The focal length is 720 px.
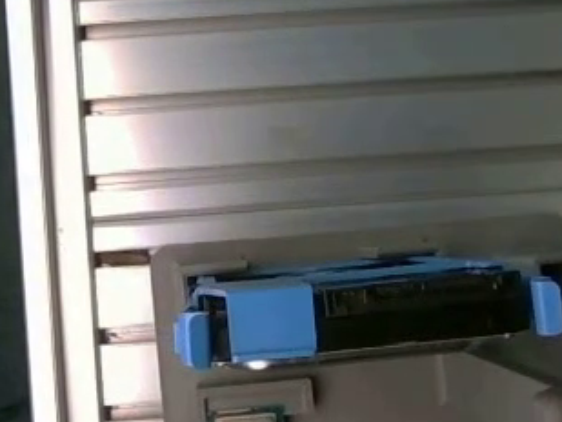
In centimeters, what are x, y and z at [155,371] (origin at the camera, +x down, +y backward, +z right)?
(8.2, -36.4, -6.4)

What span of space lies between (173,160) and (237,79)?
5.4 centimetres

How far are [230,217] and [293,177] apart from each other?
39mm

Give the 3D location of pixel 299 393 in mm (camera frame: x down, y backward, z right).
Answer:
(89, -354, 8)

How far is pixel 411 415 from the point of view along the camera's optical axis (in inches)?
14.53

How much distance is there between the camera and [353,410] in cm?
36.5

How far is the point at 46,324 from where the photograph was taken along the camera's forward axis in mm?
359

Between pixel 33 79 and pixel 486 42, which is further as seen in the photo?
pixel 486 42

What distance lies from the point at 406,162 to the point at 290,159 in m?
0.061

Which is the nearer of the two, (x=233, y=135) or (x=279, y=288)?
(x=279, y=288)

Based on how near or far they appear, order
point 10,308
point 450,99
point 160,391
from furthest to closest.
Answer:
1. point 10,308
2. point 450,99
3. point 160,391

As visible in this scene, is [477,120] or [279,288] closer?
[279,288]

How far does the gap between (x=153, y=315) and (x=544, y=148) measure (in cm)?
22.3

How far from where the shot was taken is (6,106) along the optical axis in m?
1.177

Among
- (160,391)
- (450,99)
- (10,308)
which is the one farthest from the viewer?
(10,308)

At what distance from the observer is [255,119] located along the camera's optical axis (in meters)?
0.376

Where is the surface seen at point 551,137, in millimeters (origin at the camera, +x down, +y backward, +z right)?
(-39, -391, 142)

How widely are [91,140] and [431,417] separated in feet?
0.734

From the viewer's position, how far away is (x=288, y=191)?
0.376 meters

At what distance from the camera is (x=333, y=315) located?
0.720 feet

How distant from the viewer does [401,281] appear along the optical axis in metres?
0.225

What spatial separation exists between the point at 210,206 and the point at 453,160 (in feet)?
0.426

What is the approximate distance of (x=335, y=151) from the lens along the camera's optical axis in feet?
1.244
